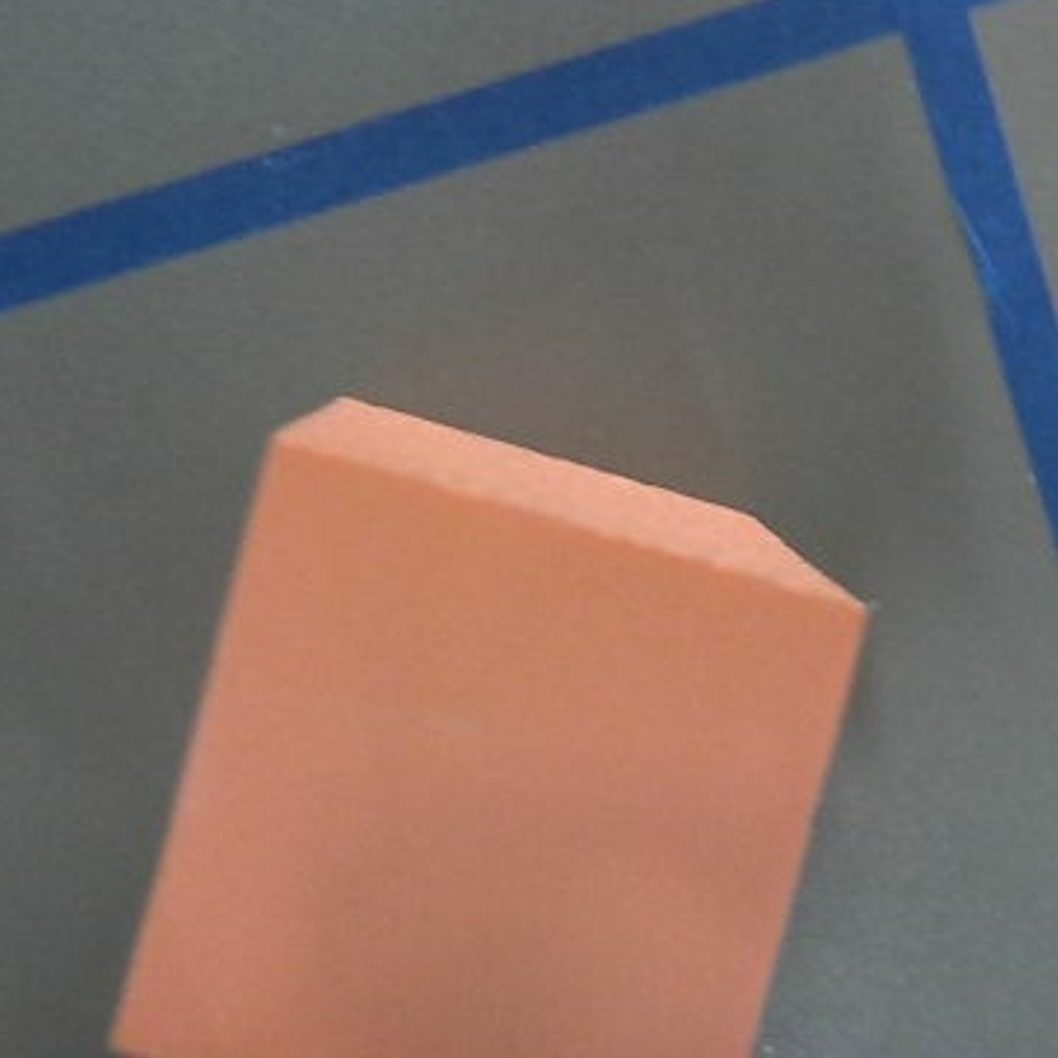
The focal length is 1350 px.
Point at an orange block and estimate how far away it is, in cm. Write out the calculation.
Position in the image: (524, 705)
Edges: (201, 716), (797, 876)
Apparent size = √((797 - 201)² + (876 - 716)²) = 617 px
Actual size ≈ 5.8 cm
Distance from the camera = focal length × actual size / apparent size = 1350 × 5.8 / 617 = 12.7 cm
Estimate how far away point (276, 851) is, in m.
0.126
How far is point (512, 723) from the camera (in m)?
0.126
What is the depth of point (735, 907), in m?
0.128
